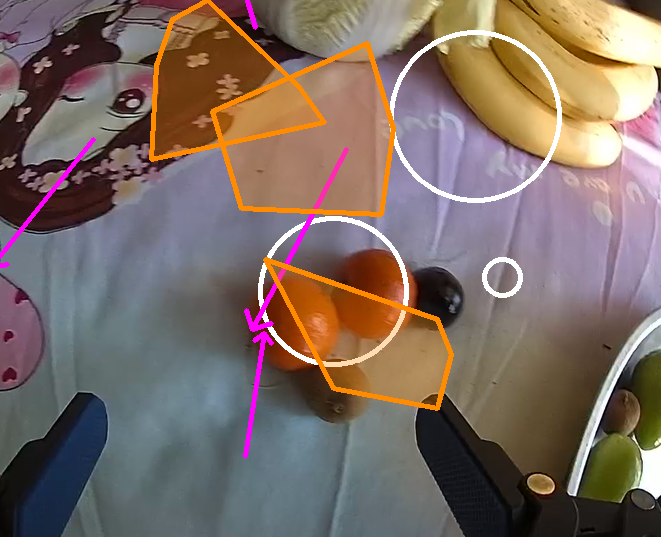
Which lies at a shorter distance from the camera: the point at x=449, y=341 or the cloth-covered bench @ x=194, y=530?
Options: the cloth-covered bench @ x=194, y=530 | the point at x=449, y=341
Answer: the cloth-covered bench @ x=194, y=530
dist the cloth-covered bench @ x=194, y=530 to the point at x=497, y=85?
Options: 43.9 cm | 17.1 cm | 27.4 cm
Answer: 27.4 cm
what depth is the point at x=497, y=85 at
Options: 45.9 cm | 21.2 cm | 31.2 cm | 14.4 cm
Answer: 21.2 cm
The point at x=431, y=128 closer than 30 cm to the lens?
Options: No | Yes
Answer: Yes
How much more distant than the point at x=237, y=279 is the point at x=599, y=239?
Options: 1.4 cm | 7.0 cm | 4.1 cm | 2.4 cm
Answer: 4.1 cm
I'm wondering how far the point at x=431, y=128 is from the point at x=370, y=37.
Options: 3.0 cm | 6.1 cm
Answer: 6.1 cm
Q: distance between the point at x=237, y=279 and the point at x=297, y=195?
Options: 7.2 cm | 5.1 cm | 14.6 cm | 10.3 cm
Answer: 5.1 cm
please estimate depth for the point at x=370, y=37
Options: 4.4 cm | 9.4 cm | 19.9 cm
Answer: 19.9 cm
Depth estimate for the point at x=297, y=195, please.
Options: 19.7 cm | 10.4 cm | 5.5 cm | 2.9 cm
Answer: 19.7 cm
